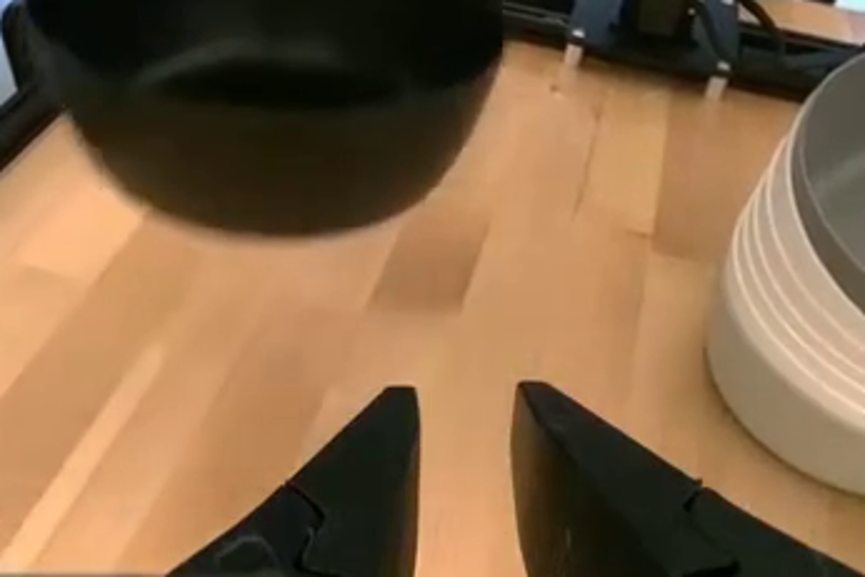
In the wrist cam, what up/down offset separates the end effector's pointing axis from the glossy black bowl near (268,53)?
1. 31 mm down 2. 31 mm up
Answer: 2. 31 mm up
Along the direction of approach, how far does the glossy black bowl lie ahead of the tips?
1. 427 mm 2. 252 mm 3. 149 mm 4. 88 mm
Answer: 2. 252 mm
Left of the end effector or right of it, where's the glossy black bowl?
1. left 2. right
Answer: 1. left
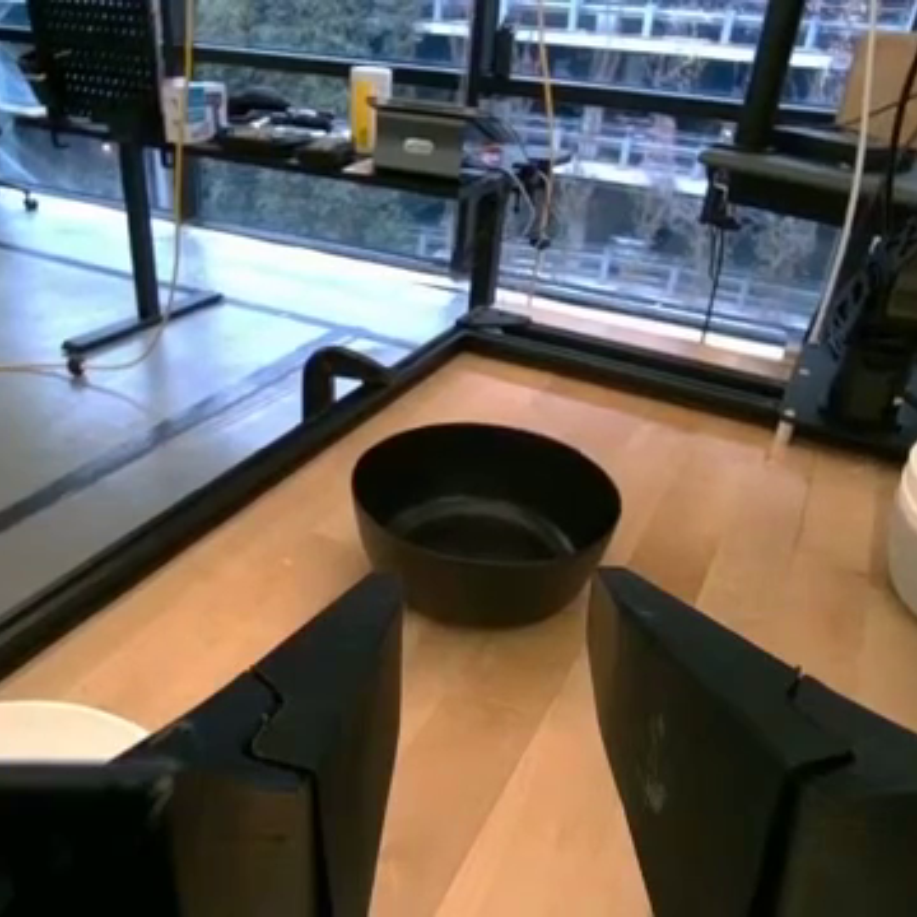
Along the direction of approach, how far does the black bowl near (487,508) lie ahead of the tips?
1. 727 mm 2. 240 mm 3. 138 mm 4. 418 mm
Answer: 4. 418 mm
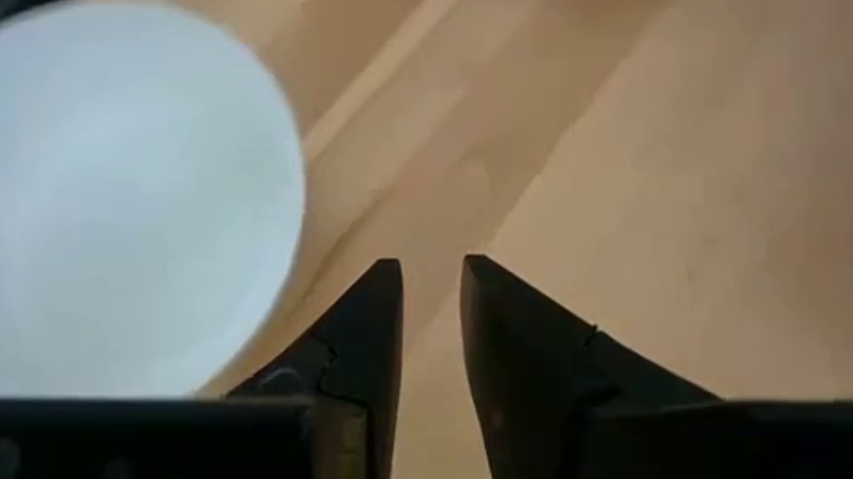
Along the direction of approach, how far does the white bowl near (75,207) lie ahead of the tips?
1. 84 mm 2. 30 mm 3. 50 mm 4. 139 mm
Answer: 4. 139 mm
